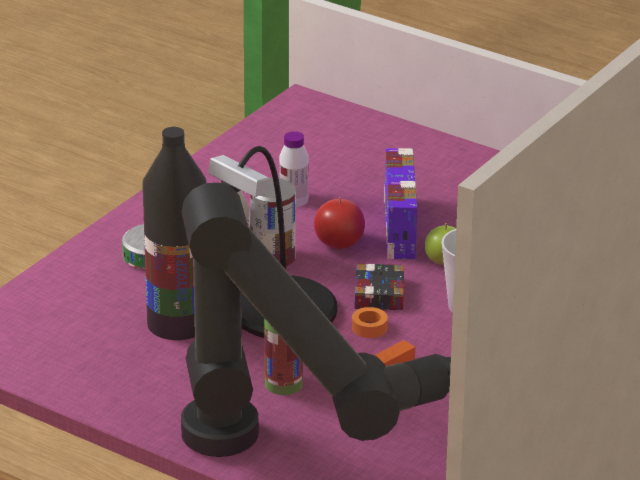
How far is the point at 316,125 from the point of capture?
4.106 meters

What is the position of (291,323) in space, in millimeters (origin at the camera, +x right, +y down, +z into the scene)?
(-36, 105, 3201)

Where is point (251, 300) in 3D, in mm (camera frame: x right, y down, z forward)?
(-86, 76, 3212)

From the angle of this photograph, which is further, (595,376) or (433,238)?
(433,238)

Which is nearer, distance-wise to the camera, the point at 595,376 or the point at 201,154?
the point at 595,376

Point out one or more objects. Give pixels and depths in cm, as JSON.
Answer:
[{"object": "box", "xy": [379, 286], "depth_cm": 365.2}]

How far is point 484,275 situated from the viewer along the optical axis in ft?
9.583

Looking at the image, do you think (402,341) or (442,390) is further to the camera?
(402,341)

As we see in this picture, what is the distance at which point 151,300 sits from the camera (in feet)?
11.687

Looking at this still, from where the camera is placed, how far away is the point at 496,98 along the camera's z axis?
3999 mm

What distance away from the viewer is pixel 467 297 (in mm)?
2904

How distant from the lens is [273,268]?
10.503ft

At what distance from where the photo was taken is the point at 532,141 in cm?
292.3

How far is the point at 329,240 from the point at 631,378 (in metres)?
0.558

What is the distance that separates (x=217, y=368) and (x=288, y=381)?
0.660ft

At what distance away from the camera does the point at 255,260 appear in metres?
3.193

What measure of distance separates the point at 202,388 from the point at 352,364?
210 millimetres

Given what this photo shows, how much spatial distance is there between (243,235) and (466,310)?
38.3cm
